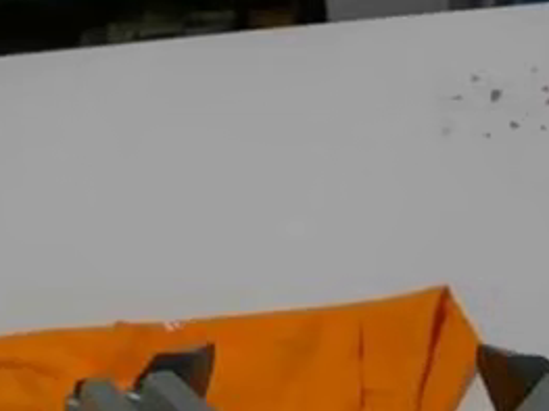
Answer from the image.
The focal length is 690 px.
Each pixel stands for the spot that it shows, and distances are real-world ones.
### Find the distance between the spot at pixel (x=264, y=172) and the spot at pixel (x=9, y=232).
Estimated: 19.2 centimetres.

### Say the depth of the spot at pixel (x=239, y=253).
Its depth is about 44.9 centimetres.

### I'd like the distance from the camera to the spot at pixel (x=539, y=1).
Close to 159.8 centimetres.

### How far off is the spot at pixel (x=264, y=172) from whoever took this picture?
Around 51.2 centimetres.

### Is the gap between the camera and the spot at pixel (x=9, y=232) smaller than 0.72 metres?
yes

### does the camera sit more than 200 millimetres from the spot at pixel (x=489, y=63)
yes

